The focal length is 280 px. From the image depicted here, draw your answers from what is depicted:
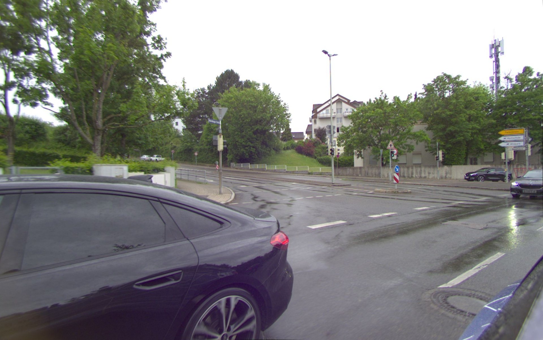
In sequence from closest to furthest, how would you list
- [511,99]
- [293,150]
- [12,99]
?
1. [12,99]
2. [511,99]
3. [293,150]

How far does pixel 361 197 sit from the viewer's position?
14.1 metres

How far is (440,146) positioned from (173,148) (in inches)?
2203

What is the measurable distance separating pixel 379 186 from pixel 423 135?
19639mm

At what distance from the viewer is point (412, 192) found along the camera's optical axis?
16.8m

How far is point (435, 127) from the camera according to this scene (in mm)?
38800

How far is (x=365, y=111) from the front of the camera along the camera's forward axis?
38.3m

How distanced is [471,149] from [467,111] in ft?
25.1

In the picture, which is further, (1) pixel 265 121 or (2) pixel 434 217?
(1) pixel 265 121

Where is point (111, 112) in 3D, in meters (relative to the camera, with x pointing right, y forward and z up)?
(-10.64, 19.03, 3.57)

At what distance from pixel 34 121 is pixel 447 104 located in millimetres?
46574

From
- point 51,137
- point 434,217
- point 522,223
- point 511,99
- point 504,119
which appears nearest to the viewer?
point 434,217

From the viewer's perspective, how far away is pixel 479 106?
34.4m

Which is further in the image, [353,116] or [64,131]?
[353,116]

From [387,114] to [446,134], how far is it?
9.52 m

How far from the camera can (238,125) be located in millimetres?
49233

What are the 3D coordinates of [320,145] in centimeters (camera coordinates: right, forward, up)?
(1270, 6720, 490)

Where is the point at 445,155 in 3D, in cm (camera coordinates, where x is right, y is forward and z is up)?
(2385, 3771, 140)

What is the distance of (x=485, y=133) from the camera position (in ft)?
125

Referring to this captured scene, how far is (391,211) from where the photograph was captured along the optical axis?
970 cm

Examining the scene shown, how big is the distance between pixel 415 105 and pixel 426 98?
2.81 metres

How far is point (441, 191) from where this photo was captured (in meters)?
17.3

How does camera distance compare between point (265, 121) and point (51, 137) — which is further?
point (265, 121)
